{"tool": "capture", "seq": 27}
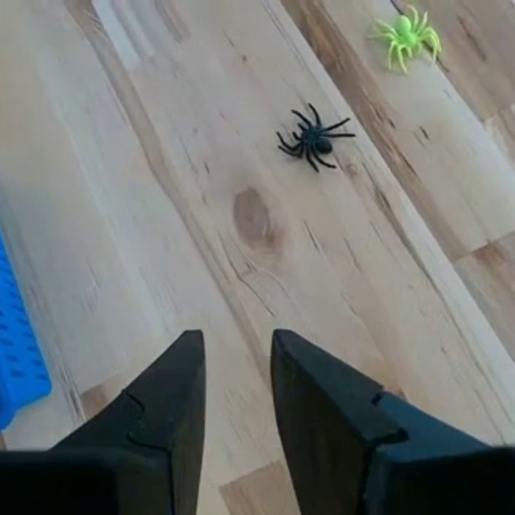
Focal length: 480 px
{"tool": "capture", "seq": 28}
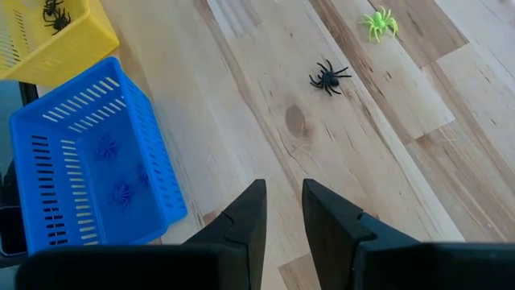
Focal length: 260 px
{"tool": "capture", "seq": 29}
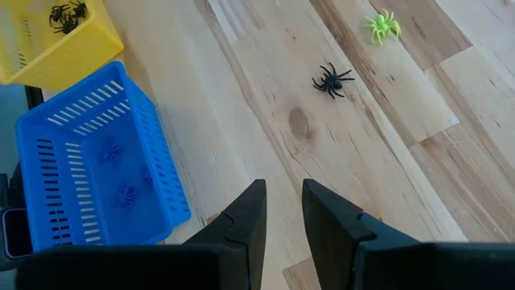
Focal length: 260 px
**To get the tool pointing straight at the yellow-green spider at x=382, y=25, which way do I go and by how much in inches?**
3.7 inches right and 2.9 inches up, then it's aligned.

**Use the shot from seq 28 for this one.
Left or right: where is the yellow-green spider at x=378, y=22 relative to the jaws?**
Right, I think.

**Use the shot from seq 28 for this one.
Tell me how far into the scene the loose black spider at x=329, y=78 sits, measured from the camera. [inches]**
Roughly 9.0 inches from the viewpoint.

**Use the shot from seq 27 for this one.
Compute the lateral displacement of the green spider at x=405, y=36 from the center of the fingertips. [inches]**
Estimate: 3.5 inches right.

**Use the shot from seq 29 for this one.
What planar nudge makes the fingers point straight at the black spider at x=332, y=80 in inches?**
2.0 inches right and 1.1 inches up in the tool frame.

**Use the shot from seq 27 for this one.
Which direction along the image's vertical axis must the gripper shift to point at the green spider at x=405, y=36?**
Up.

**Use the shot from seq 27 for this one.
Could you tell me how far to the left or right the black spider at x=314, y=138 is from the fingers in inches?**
For the black spider at x=314, y=138: 1.7 inches right.

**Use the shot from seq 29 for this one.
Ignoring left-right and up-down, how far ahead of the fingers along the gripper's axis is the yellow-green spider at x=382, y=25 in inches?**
That'd be 6.1 inches.

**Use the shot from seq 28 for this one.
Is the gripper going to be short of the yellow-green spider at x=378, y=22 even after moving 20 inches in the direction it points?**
No

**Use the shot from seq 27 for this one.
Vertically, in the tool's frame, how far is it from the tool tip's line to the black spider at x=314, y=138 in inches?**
Jog 1.3 inches up.

